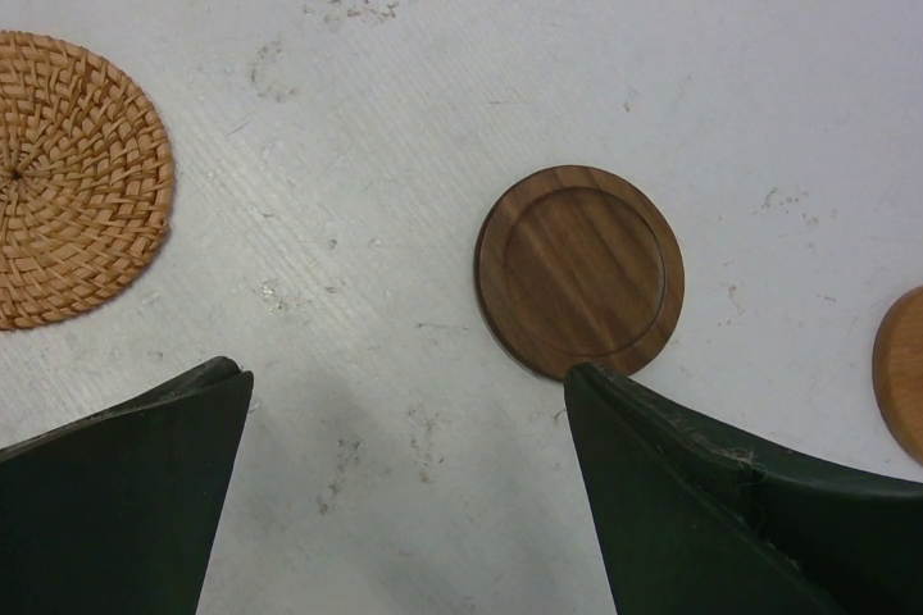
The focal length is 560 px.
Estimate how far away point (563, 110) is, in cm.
23.7
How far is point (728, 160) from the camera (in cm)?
24.9
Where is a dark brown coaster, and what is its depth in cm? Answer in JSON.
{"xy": [580, 262], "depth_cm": 22.3}
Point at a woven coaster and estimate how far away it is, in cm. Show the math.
Location: (24, 163)
Edges: (24, 33), (24, 327)
Span in pixels = 327 - 33 = 294 px
True span: about 10.6 cm
Distance from the camera = focal length * true span / span in pixels = 560 * 10.6 / 294 = 20.2 cm
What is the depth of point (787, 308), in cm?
24.5
